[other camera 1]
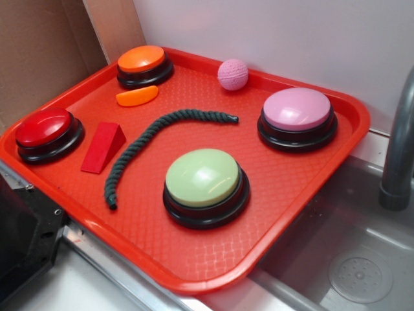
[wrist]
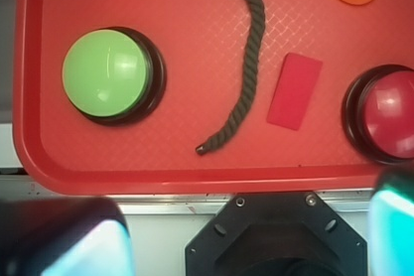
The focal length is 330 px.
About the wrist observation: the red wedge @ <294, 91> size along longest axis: 0.06 m
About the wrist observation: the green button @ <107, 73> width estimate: 0.07 m
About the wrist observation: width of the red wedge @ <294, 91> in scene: 0.03 m
